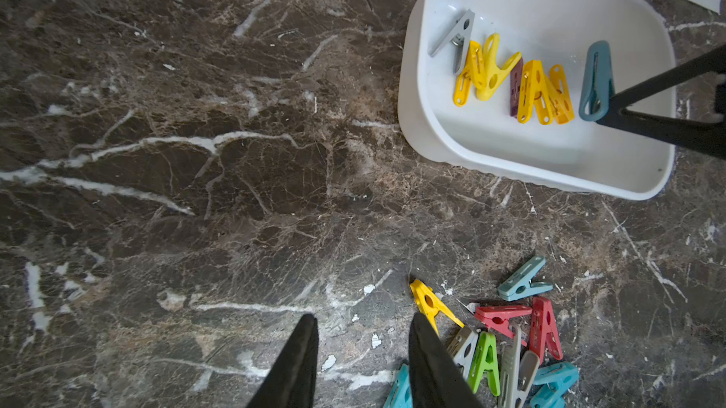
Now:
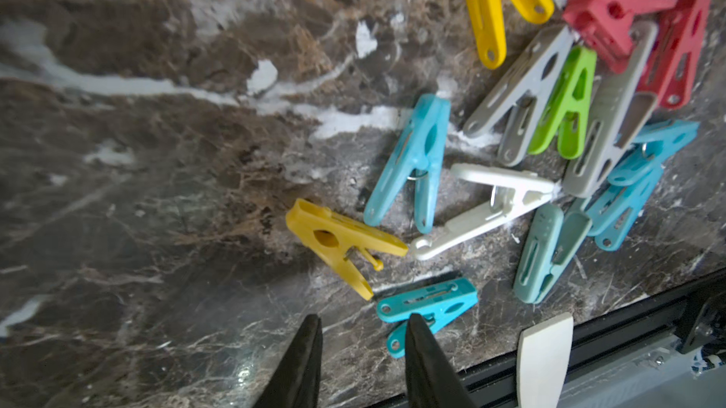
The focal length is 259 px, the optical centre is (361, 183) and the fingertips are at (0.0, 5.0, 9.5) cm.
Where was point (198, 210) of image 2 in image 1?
out of view
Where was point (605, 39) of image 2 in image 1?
[496, 331]
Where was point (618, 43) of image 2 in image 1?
[503, 334]
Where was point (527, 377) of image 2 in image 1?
out of view
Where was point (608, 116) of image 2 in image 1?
[510, 370]
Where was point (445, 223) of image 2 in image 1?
out of view
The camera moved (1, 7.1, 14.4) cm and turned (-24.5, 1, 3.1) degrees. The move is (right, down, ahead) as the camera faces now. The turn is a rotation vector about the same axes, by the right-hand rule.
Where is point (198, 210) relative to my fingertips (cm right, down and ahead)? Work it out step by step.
In image 1: out of view, so can't triangulate
Estimated depth ~ 9.6 cm
Right of the camera = (x - centre x) * depth / focal length = (198 - 361) * 9.6 / 259 = -6.0 cm
Down from the camera = (y - centre y) * depth / focal length = (210 - 183) * 9.6 / 259 = 1.0 cm
Offset = (right, down, depth) - fingertips = (-6.0, 1.0, 9.6) - (0.0, 5.0, 9.5) = (-6.0, -4.0, 0.1) cm
Between the fingers? no
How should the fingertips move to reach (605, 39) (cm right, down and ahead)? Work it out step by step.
In image 1: (496, 331)
Lens distortion: small, but non-square pixels can throw off triangulation
Estimated depth ~ 11.6 cm
Right of the camera ~ 11.0 cm
Down from the camera ~ -6.1 cm
Offset = (right, down, depth) - fingertips = (11.0, -6.1, 11.6) - (0.0, 5.0, 9.5) = (11.0, -11.1, 2.1) cm
Between the fingers? no
